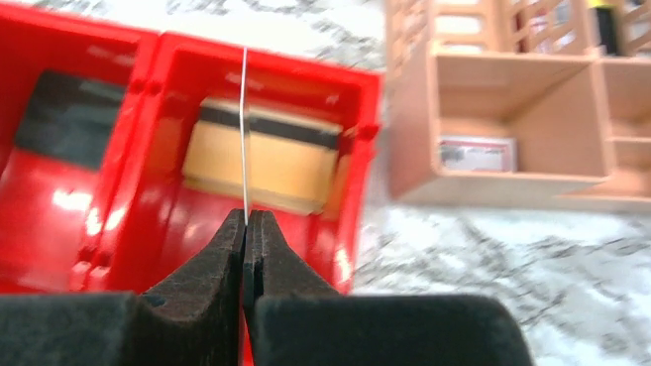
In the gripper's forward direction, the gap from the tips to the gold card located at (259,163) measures 9.4 cm.
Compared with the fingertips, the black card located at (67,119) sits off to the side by 12.9 cm left.
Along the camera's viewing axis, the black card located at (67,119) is 28.9 cm out.
